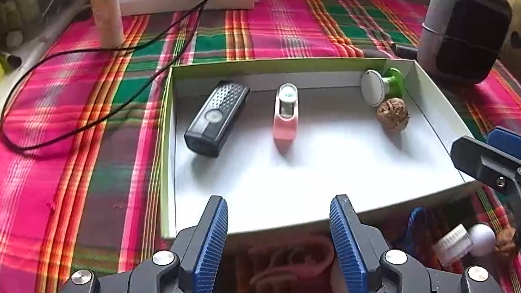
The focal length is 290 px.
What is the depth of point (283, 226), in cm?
14.0
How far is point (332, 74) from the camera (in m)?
0.261
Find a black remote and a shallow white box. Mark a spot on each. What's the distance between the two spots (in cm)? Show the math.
Black remote: at (209, 127), depth ≈ 19.5 cm
Shallow white box: at (274, 186), depth ≈ 19.5 cm
Difference in the image plane ≈ 6.1 cm
Depth difference = 19.5 - 19.5 = 0.0 cm
Straight-line distance = sqrt(difference in the image plane^2 + depth difference^2) = sqrt(6.1^2 + 0.0^2) = 6.1 cm
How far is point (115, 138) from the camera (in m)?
0.208
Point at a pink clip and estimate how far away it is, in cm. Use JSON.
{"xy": [287, 98], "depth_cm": 22.3}
